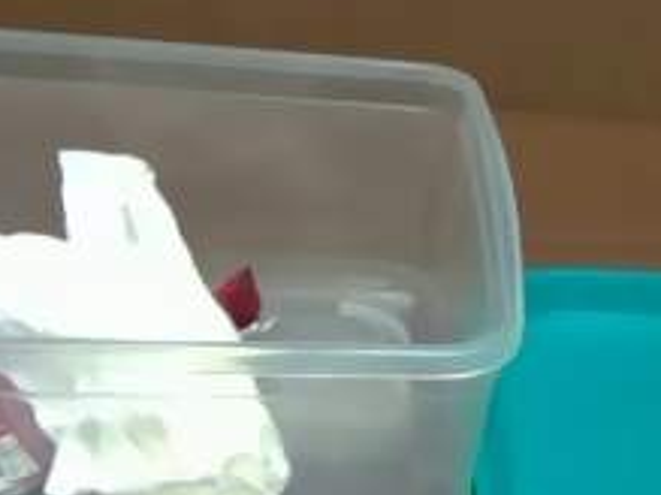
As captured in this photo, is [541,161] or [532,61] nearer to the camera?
[541,161]

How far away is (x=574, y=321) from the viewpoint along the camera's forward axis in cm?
41.2

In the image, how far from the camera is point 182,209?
1.321 ft

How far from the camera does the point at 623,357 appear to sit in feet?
1.282

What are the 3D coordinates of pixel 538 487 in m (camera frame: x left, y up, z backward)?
(-0.071, -0.083, -0.328)

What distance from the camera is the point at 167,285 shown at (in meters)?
0.335

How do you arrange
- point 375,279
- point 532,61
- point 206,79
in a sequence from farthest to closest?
point 532,61 → point 375,279 → point 206,79

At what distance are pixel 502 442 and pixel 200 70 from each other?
0.558 feet

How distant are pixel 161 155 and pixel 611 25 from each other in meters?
0.318

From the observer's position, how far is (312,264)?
414mm

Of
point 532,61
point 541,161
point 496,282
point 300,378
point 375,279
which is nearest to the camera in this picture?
point 300,378

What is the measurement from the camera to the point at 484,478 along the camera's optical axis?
0.324 m

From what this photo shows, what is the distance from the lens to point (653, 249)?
1.555 feet

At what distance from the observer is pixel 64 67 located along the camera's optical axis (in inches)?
14.87

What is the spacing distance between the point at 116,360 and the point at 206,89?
0.172 metres

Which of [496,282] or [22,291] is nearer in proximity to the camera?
[496,282]

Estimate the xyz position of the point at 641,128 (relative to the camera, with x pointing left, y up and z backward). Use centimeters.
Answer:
(-19.3, 7.6, -59.6)

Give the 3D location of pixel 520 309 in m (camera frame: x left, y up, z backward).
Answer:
(-0.047, -0.015, -0.239)

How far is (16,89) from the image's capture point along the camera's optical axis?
38.3 centimetres

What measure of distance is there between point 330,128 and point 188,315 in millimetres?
95

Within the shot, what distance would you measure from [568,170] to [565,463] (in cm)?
24.3

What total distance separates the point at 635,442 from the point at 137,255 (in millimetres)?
186

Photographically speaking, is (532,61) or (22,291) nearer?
(22,291)
